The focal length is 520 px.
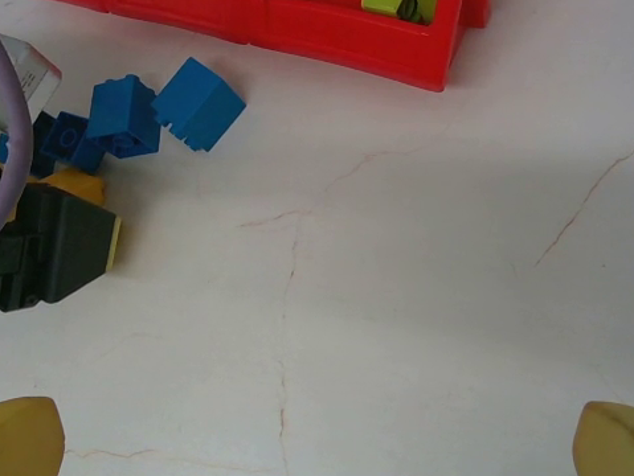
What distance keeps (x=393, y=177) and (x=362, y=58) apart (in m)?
0.064

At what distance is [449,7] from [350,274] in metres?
0.135

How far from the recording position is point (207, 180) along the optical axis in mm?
318

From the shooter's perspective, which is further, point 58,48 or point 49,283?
point 58,48

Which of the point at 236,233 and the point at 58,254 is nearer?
the point at 58,254

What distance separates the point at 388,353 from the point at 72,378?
0.638 feet

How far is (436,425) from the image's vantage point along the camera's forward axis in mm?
238

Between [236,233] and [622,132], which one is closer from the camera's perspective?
[622,132]

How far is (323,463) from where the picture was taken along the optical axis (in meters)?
0.250

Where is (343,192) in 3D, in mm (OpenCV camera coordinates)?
(14, -25, 286)

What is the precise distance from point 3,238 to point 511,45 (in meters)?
0.272

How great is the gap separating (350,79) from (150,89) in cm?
13.1

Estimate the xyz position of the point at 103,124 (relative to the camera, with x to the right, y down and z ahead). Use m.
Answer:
(-0.131, -0.069, 0.316)

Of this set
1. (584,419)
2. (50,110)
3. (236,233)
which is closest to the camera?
(584,419)

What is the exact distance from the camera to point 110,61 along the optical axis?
37.6 cm

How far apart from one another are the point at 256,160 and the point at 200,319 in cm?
9.8

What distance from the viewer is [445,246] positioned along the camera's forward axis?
0.259m

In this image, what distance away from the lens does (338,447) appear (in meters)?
0.250

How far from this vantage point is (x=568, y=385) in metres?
0.225

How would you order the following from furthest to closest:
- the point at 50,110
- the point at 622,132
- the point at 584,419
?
1. the point at 50,110
2. the point at 622,132
3. the point at 584,419

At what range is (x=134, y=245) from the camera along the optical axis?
32.3cm

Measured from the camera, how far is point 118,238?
0.329 metres

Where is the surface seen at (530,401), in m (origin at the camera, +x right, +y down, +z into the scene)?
(0.094, 0.072, 0.228)
